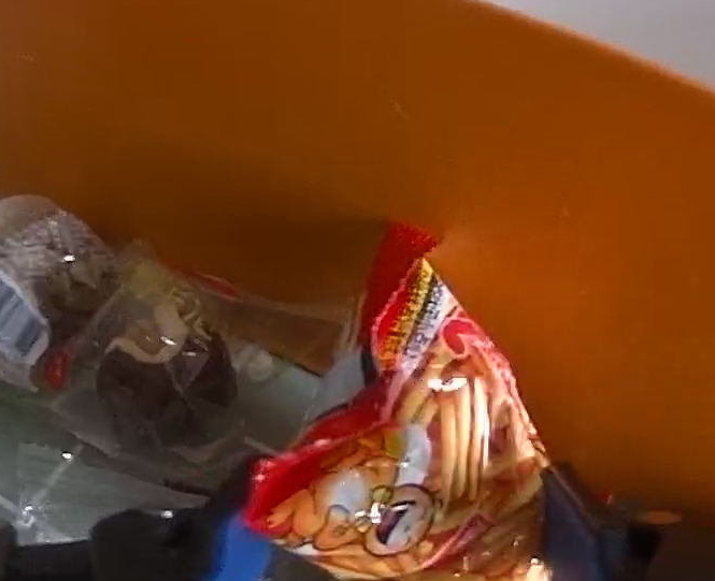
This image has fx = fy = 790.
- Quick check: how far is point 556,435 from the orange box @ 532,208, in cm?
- Around 6.4 cm, point to point.
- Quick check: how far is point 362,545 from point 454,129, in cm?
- Around 8.4 cm, point to point.
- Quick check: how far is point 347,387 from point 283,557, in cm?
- Around 7.0 cm, point to point.
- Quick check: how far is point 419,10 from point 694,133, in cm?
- Around 5.6 cm, point to point.
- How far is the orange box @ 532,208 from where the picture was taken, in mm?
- Estimated at 160 mm.
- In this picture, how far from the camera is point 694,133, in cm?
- Estimated at 13.6 cm.
